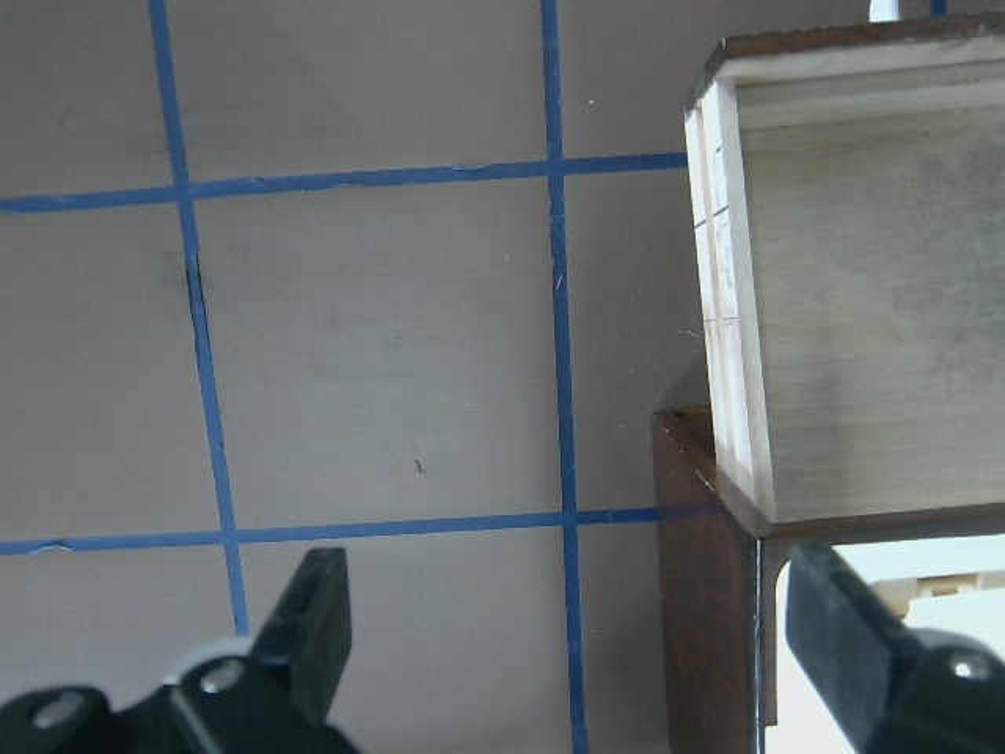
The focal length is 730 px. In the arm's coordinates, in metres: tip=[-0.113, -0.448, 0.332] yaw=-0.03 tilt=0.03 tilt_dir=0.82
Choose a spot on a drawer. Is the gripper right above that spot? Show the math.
Drawer: at (864, 316)
Spot straight below the gripper: (535, 341)
Error right in the image ≈ 0.162 m
Error up in the image ≈ 0.027 m
Image right, in the arm's axes = (cos(yaw), sin(yaw)) = (cos(-0.03), sin(-0.03)) = (1.000, -0.030)
Image up, in the arm's axes = (-sin(yaw), cos(yaw)) = (0.030, 1.000)
Move = error right × image right + error up × image up = 0.162 × (1.000, -0.030) + 0.027 × (0.030, 1.000) = (0.163, 0.022) m
New position = tip + move = (-0.113, -0.448) + (0.163, 0.022) = (0.050, -0.426) m
Distance to move = √(0.163² + 0.022²) = 0.164 m
Lined up (within 0.02 m)? 0.164 ≥ 0.02, so no
